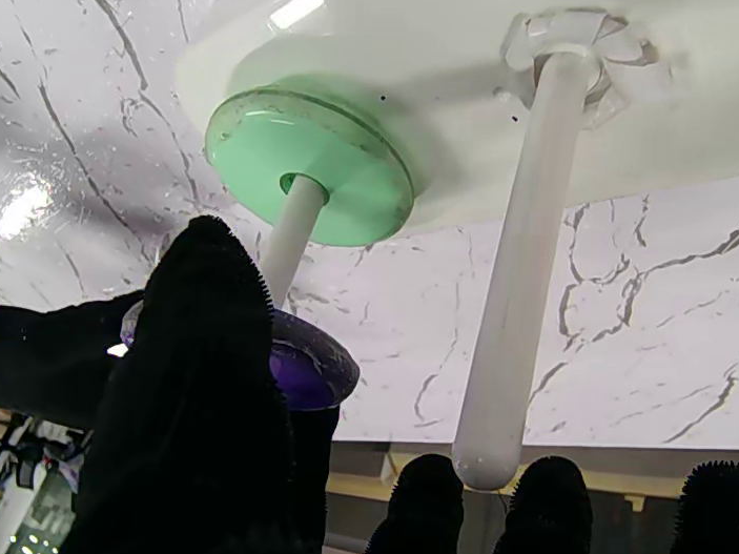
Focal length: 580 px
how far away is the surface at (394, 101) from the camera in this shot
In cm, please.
14.4 centimetres
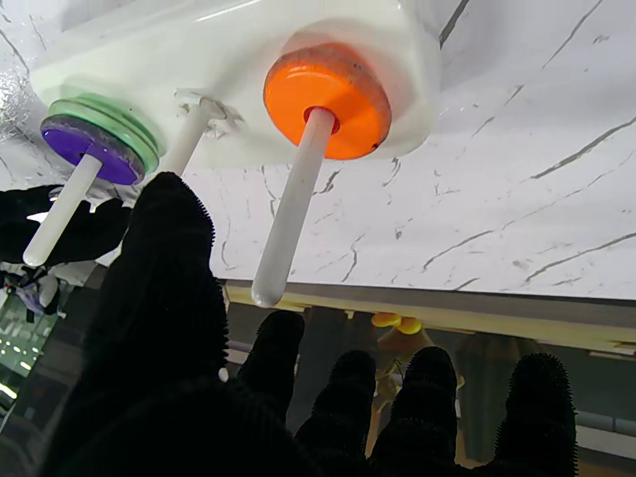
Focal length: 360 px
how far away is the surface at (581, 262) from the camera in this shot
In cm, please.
26.1 centimetres
